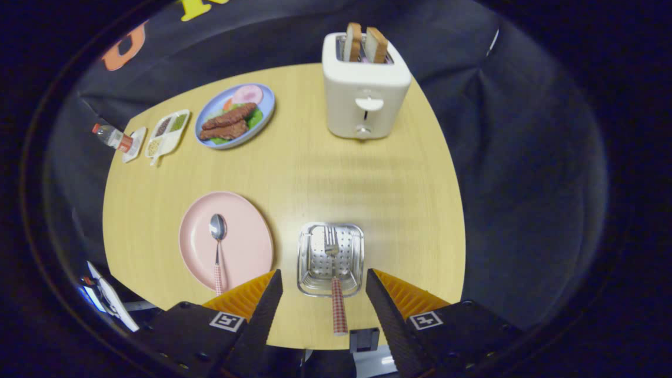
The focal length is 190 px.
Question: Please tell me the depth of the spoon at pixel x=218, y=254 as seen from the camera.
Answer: I'd estimate 27.8 cm.

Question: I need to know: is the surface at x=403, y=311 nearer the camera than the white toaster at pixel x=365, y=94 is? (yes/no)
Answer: Yes

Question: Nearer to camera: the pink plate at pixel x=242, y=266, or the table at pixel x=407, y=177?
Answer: Should be the pink plate.

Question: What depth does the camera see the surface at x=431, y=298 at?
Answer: Maybe 8.4 cm.

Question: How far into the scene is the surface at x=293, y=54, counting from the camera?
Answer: Close to 44.8 cm.

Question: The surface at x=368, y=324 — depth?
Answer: About 24.3 cm.

